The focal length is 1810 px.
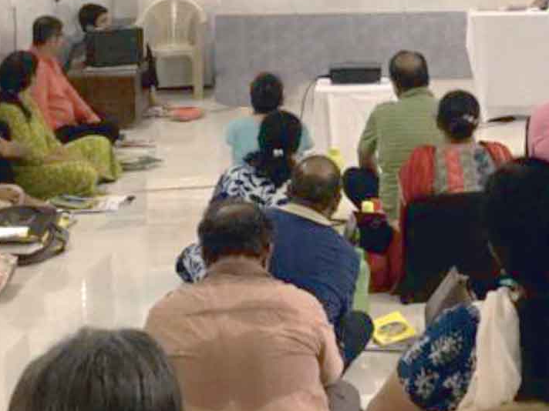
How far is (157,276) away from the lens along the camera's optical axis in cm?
771

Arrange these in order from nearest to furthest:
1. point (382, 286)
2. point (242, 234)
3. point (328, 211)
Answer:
point (242, 234), point (328, 211), point (382, 286)

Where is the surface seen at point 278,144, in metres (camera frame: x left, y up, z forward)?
(-0.02, 0.22, 6.55)

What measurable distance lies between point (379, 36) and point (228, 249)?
380 inches

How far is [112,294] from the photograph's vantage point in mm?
7424

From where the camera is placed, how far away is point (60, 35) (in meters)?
11.0

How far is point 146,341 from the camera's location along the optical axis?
7.12 ft

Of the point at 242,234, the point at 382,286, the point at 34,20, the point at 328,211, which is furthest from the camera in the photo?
the point at 34,20

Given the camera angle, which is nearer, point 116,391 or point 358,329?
point 116,391

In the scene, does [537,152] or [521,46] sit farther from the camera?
[521,46]

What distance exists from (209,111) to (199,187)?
143 inches

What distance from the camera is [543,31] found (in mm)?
12302

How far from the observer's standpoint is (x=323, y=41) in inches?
552

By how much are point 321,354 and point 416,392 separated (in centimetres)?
151

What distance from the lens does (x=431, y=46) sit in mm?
14166

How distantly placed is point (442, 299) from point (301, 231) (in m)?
0.69

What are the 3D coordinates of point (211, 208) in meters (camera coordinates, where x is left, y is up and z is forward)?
(0.17, -0.01, 4.85)

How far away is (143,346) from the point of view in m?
2.14

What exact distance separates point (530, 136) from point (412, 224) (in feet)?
5.32

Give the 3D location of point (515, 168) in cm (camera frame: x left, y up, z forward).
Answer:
(-42, 7, 313)

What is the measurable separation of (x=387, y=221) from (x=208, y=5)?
7.76m

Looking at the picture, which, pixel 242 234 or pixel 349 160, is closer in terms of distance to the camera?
pixel 242 234

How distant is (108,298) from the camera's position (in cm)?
737
